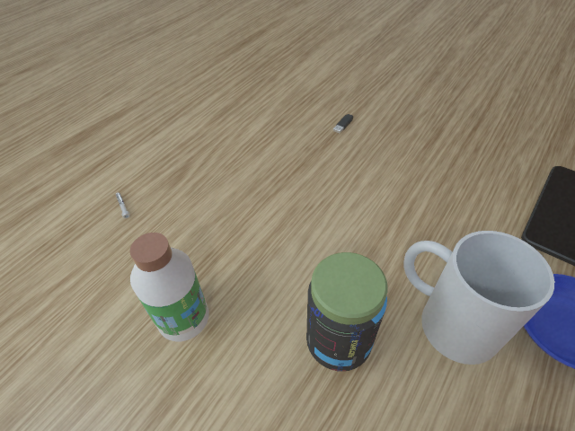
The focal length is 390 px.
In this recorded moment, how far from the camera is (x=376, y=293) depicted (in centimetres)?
29.3

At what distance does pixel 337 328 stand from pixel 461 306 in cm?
10.4

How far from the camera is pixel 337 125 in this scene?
0.60 metres

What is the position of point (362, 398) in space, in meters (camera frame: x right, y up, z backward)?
(0.067, -0.162, -0.348)

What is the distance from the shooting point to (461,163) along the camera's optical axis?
0.55m

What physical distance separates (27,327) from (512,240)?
47.0 centimetres

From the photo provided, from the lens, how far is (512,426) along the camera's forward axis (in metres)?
0.33

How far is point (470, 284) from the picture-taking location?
0.39 meters

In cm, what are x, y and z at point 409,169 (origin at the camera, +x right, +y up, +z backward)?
(16.8, 6.4, -54.1)

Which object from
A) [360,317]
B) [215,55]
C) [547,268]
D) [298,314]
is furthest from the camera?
[215,55]

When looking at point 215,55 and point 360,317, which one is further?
point 215,55

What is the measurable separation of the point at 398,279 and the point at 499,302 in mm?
98

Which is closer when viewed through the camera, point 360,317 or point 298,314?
point 360,317

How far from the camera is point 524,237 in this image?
1.482ft

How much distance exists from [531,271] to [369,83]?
459 millimetres

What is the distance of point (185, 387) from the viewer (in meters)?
0.36

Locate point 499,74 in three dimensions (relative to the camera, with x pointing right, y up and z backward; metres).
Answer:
(0.378, 0.253, -0.699)

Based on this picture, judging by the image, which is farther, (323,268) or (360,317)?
(323,268)

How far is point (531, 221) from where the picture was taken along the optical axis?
465 mm

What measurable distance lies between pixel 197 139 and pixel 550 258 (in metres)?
0.49

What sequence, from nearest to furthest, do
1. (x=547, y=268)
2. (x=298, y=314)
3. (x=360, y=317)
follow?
(x=360, y=317), (x=547, y=268), (x=298, y=314)

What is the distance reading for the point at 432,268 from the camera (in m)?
0.43

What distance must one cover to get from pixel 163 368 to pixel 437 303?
25.9cm
